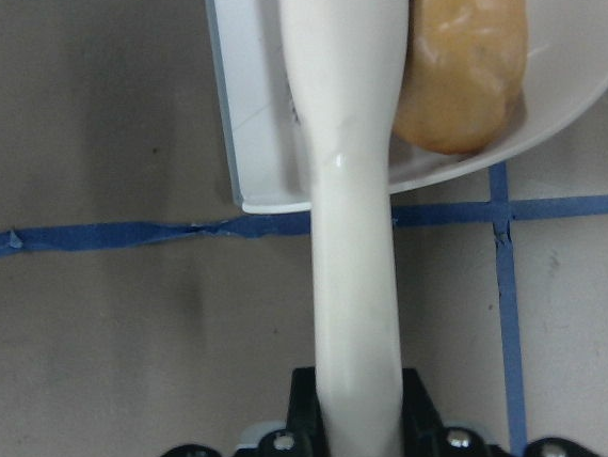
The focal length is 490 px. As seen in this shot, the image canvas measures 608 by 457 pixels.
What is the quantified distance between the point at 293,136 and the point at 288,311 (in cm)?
7.6

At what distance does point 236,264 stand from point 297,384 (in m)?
0.076

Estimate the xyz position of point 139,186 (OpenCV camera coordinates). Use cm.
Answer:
(-6.7, -1.7, 20.2)

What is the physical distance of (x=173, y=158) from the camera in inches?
8.09

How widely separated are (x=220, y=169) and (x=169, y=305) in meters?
0.060

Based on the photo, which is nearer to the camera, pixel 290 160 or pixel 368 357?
pixel 368 357

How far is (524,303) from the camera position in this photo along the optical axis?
0.244 m

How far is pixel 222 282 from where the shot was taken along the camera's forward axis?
209 millimetres

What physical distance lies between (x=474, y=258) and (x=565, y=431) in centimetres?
10.2

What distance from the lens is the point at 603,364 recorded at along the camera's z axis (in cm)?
25.4

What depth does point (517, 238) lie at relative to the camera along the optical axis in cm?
24.4

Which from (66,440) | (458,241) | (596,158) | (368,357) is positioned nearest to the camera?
(368,357)

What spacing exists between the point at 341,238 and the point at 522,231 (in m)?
0.145

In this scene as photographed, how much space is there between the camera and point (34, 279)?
192 mm

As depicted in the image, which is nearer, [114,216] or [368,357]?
[368,357]

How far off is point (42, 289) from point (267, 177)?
0.322 feet

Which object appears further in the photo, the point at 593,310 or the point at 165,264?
the point at 593,310

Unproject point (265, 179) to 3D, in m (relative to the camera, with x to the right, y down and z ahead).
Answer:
(-0.017, -0.021, 0.212)

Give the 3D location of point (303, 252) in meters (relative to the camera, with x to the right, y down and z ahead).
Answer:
(0.000, 0.011, 0.218)

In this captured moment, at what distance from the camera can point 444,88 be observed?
0.562ft

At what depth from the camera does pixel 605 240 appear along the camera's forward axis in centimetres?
25.7

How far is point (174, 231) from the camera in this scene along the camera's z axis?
205 millimetres

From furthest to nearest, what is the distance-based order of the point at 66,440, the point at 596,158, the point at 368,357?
the point at 596,158
the point at 66,440
the point at 368,357
